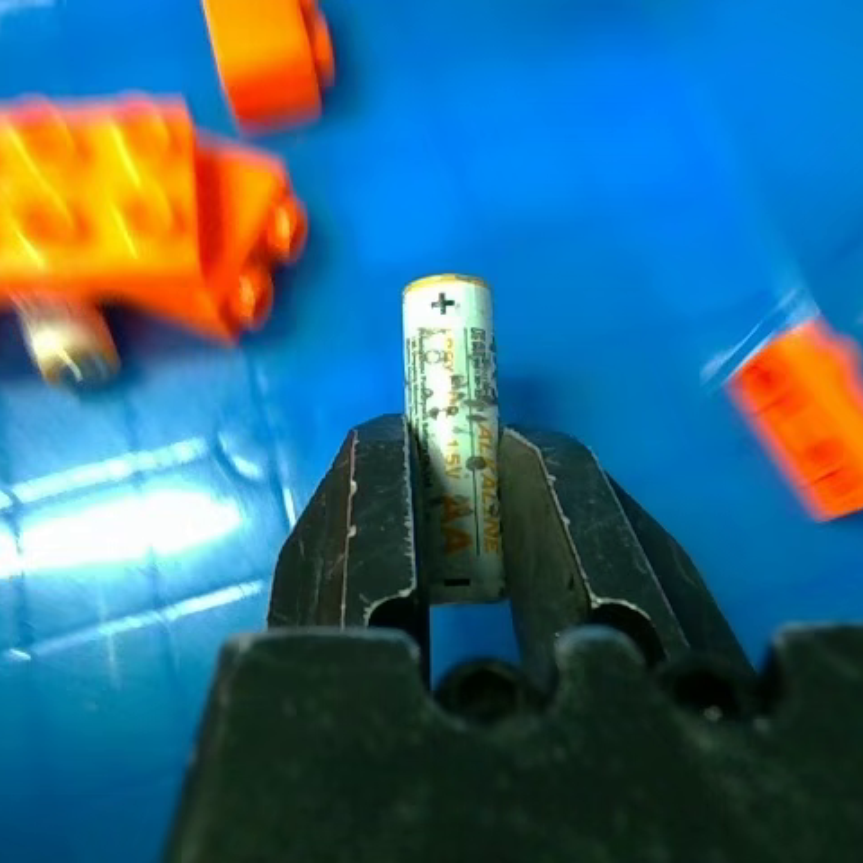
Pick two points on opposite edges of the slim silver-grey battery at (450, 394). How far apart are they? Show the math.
Physical span ≈ 5.1 cm
Edges: (445, 276), (460, 602)
Span in pixels = √((460 − 445)² + (602 − 276)²) = 326 px
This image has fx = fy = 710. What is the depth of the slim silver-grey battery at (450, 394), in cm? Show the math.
Depth = focal length × physical span ÷ span in pixels = 710 × 5.1 ÷ 326 = 11.1 cm
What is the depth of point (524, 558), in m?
0.088
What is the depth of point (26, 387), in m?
0.135
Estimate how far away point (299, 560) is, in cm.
7.4
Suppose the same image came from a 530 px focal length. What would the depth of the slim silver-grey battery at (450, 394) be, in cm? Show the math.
Depth = focal length × physical span ÷ span in pixels = 530 × 5.1 ÷ 326 = 8.3 cm
